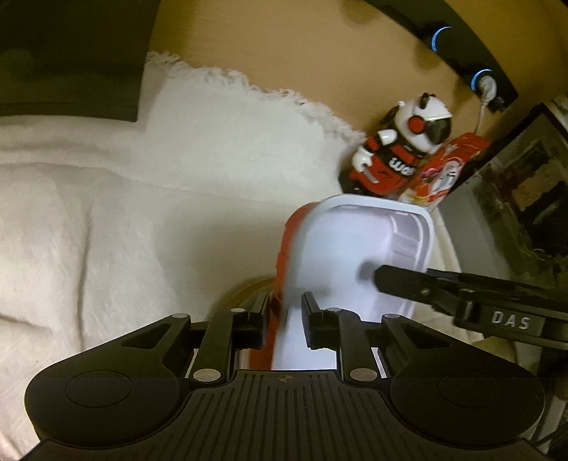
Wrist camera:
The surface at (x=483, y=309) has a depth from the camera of 9.5 cm.
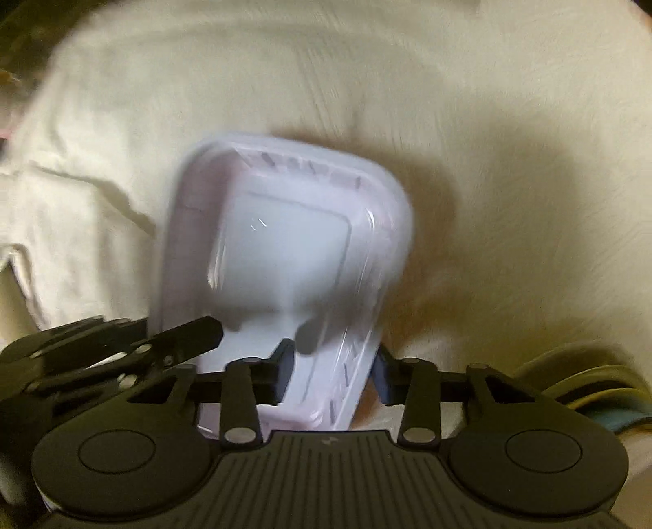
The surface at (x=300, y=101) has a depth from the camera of 16.0 cm.
